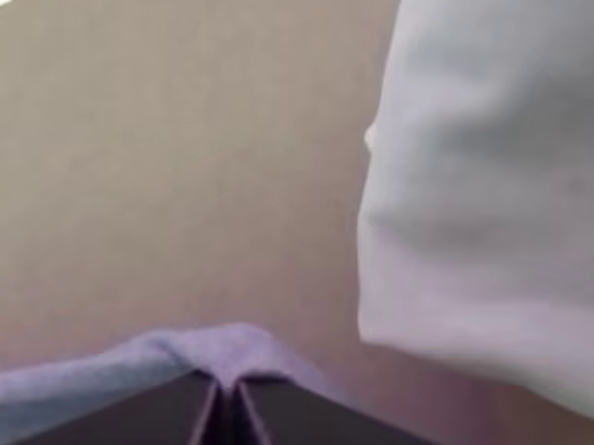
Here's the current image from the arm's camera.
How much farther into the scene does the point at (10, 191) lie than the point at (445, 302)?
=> It's 0.139 m farther away.
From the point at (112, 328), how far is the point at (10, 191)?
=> Around 0.075 m.
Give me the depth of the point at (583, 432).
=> About 0.189 m from the camera.
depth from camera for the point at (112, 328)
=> Its depth is about 0.238 m.
